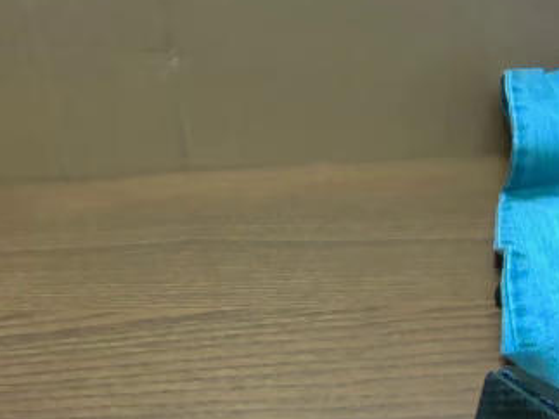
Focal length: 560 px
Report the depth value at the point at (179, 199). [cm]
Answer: Estimated at 57 cm.
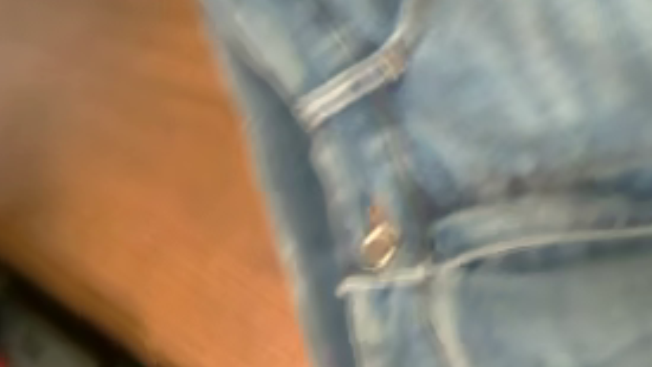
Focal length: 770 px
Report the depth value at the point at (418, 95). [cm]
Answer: Estimated at 31 cm.
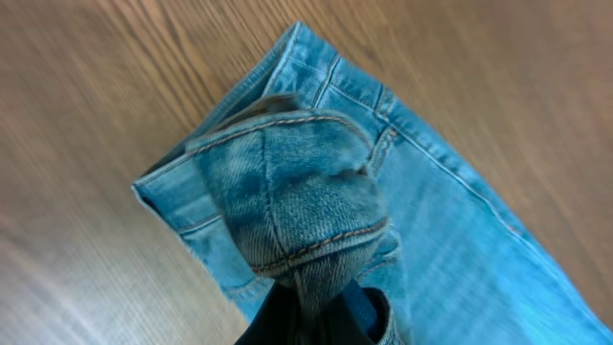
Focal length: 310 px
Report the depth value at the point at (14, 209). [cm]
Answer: Estimated at 21 cm.
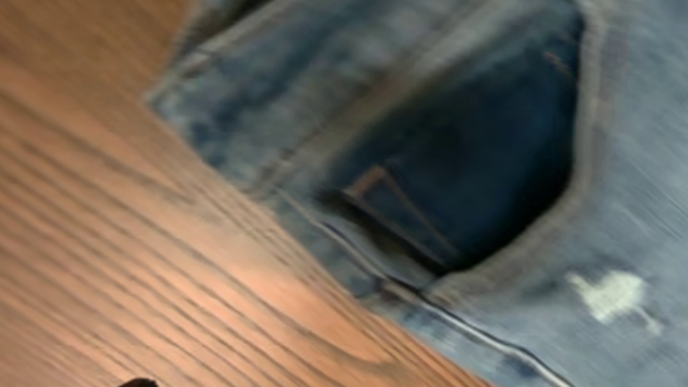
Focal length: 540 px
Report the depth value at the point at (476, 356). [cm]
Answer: Estimated at 18 cm.
